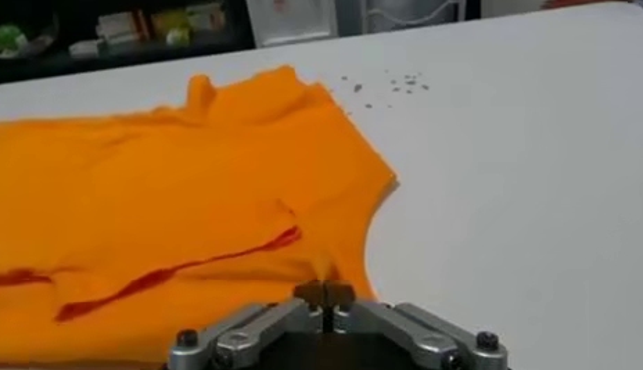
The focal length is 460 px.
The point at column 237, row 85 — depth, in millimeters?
Roughly 517 mm
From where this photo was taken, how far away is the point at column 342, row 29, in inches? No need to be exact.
Roughly 74 in
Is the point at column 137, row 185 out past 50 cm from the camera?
No
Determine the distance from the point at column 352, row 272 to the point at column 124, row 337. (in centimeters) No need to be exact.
Roughly 14 cm
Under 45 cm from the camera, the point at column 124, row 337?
Yes
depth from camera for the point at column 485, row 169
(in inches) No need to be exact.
Roughly 14 in
